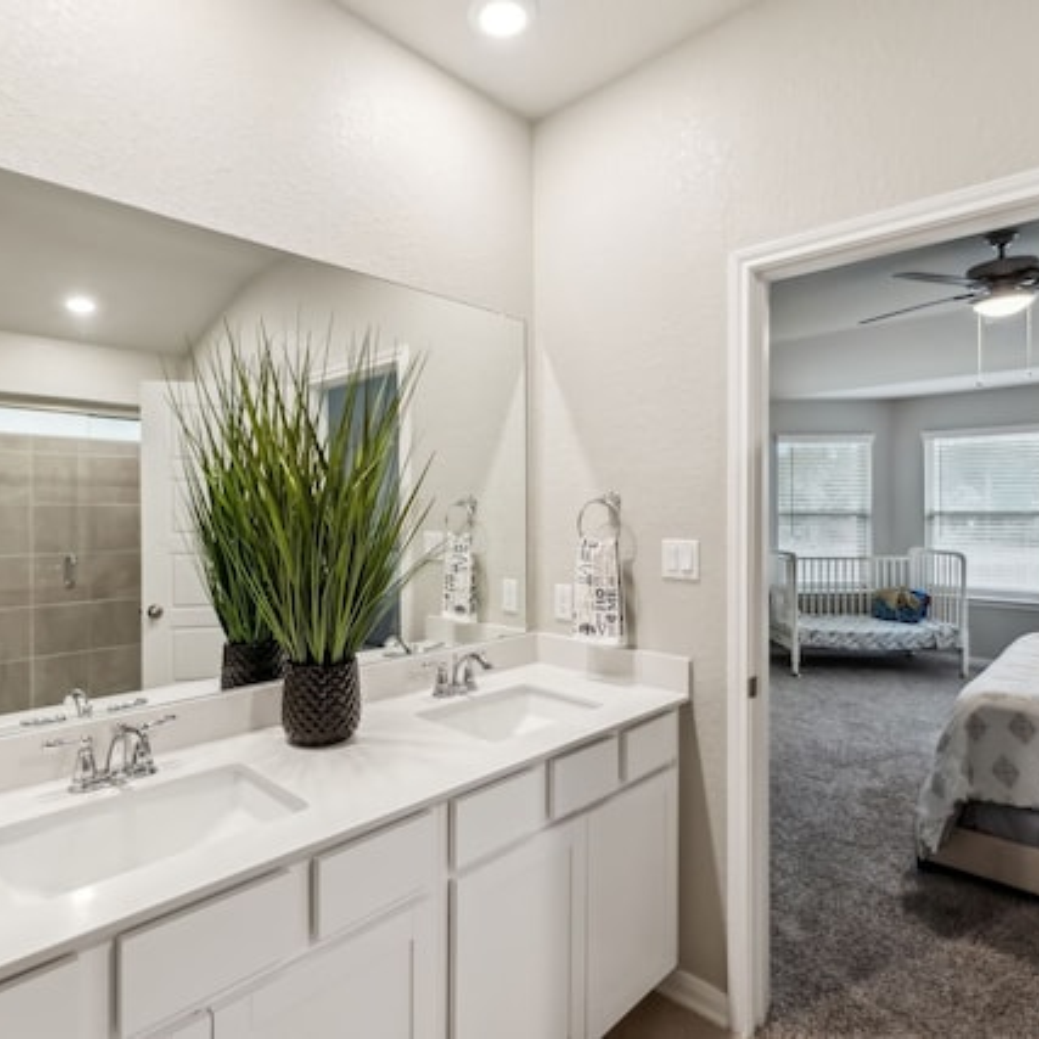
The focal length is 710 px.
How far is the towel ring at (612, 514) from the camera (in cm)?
213.7
